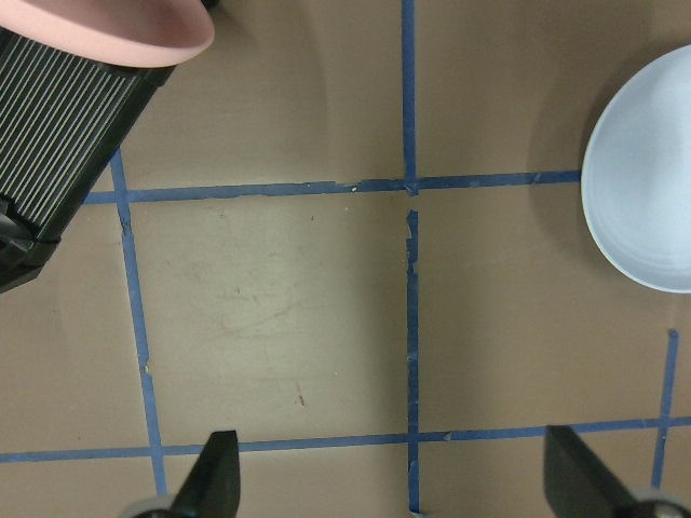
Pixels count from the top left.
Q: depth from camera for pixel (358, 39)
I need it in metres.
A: 0.397 metres
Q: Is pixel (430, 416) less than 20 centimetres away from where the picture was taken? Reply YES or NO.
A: NO
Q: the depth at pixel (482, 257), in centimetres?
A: 44.9 centimetres
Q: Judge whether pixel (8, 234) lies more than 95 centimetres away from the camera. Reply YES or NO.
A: NO
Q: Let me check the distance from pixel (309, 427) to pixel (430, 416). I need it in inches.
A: 4.6 inches
